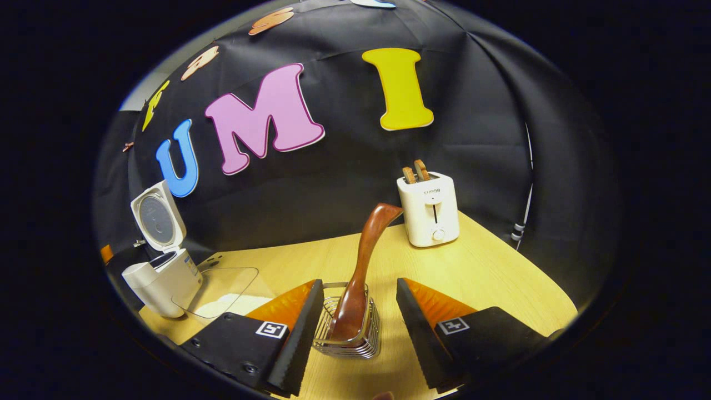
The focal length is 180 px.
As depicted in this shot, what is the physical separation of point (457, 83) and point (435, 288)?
1.963ft

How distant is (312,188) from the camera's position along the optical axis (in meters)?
0.53

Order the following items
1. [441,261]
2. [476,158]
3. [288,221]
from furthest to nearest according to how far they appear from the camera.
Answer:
[288,221] → [476,158] → [441,261]

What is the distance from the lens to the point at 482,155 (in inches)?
16.41

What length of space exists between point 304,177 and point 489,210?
607 millimetres

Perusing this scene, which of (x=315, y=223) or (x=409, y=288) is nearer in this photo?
(x=409, y=288)

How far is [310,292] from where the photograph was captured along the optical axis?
0.386 ft

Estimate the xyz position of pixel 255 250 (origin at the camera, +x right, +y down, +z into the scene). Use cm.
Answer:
(-43.0, 22.1, 63.6)

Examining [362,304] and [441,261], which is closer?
[362,304]

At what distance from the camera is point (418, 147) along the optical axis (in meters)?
0.48

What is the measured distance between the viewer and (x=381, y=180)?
20.71 inches

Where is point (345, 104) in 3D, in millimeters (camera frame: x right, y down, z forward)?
(-33, -311, 412)

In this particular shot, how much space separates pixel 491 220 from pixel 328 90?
0.69m

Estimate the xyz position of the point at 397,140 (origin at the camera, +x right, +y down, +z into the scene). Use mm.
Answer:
(114, -208, 467)

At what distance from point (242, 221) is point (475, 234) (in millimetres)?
757

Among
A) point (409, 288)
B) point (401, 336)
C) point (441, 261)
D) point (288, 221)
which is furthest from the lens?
point (288, 221)

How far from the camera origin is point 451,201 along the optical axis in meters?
0.34

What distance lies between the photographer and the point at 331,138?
457 millimetres

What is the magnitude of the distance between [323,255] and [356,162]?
0.32 metres

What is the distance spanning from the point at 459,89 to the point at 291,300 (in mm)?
631

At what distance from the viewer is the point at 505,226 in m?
0.46

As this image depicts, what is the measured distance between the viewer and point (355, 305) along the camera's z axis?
0.14m

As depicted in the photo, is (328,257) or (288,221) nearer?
(328,257)
